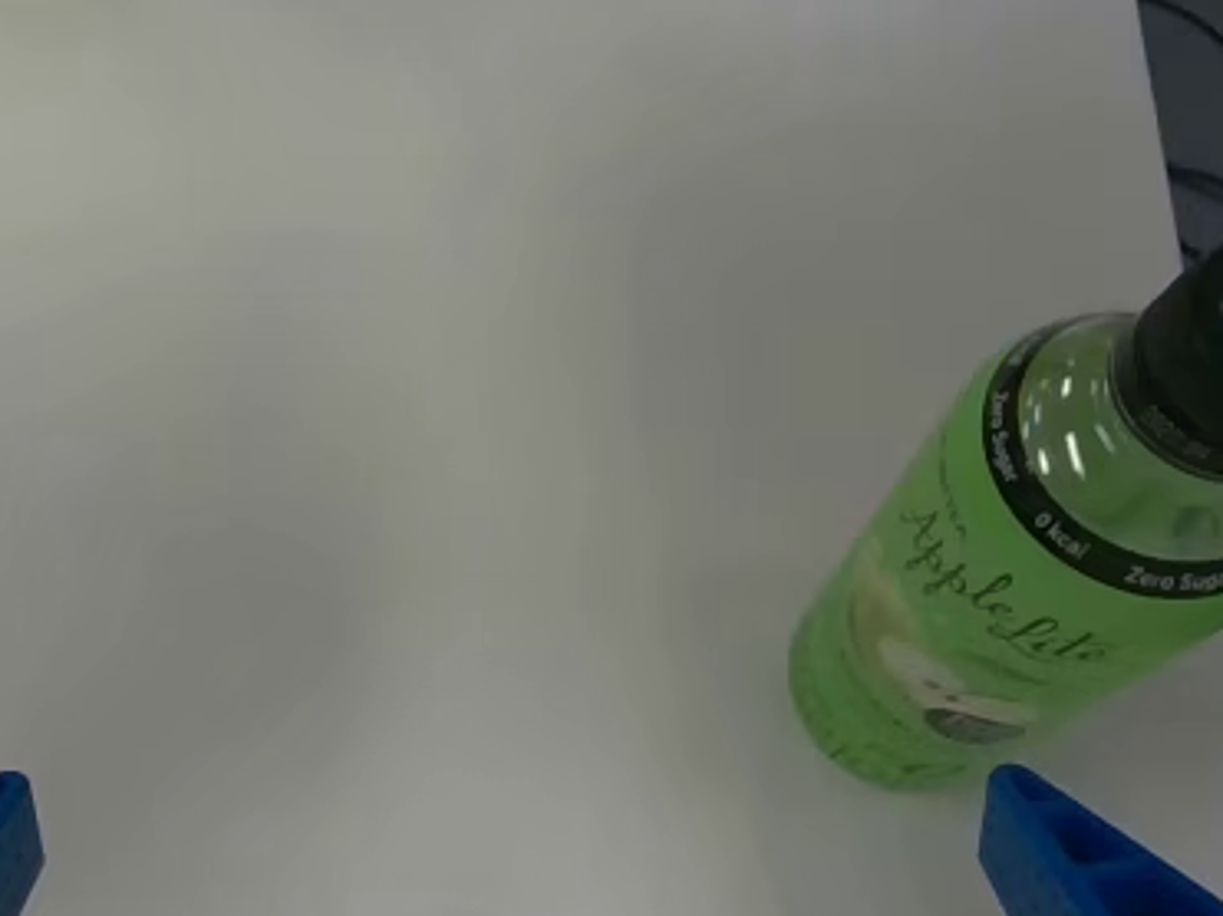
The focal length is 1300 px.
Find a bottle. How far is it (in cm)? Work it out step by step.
Pixel: (1069, 515)
Edges: (989, 361), (1164, 659)
Size in pixels = √((1164 - 989)² + (659 - 361)²) = 346 px
True size ≈ 6.3 cm
Distance = focal length · true size / size in pixels = 1300 · 6.3 / 346 = 23.7 cm
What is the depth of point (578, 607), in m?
0.39
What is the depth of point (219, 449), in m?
0.41
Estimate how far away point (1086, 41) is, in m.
0.48
